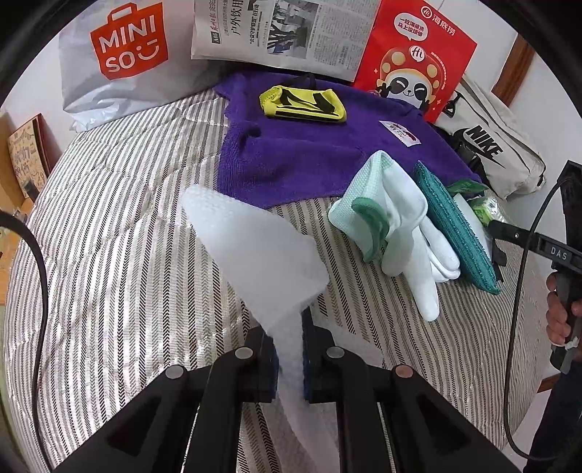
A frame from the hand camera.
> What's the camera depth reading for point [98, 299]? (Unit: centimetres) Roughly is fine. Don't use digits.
ten centimetres
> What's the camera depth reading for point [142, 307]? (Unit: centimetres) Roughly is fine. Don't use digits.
eleven centimetres
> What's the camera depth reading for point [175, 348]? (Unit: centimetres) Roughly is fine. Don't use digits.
ten centimetres
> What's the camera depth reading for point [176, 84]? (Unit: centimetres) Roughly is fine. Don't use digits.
twenty-one centimetres
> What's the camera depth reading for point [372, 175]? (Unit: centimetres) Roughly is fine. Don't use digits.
twelve centimetres
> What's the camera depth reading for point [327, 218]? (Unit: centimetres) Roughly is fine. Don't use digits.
seventeen centimetres
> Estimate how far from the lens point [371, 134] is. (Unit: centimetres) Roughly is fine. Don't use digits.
twenty-six centimetres
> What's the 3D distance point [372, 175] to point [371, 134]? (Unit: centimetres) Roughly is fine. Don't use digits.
twenty centimetres
